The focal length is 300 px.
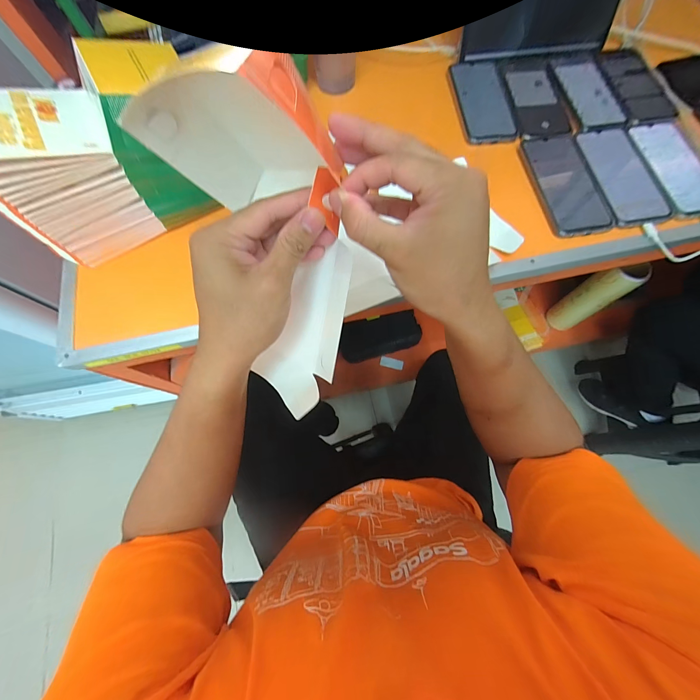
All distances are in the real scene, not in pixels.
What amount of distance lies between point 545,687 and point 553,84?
718 mm

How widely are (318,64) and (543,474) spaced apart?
0.641m

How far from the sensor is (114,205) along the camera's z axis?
13.71 inches

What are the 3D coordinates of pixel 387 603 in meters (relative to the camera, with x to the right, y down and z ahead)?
(0.028, 0.192, 0.225)

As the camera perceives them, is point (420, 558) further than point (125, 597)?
Yes

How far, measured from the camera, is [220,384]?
214mm

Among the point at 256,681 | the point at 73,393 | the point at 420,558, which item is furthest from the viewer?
the point at 73,393

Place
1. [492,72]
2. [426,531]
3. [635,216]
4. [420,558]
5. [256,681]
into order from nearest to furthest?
[256,681] < [420,558] < [426,531] < [635,216] < [492,72]

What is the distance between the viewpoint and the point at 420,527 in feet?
1.092

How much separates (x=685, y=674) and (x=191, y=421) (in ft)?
1.034

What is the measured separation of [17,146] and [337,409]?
3.356 feet

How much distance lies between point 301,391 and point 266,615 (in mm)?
163

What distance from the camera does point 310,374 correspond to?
250mm

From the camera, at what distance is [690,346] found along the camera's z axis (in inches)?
30.84

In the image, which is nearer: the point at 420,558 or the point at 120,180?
the point at 420,558

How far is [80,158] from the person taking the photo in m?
0.297

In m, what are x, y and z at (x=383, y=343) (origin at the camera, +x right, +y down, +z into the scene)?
(0.112, -0.021, 1.003)

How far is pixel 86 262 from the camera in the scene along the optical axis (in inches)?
15.21

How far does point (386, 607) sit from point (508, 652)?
83mm

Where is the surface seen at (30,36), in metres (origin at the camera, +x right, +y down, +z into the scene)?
(-0.396, -0.388, 0.368)

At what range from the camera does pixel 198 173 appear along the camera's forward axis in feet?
0.763

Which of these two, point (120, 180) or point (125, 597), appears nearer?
point (125, 597)

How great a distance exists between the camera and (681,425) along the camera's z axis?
866 mm
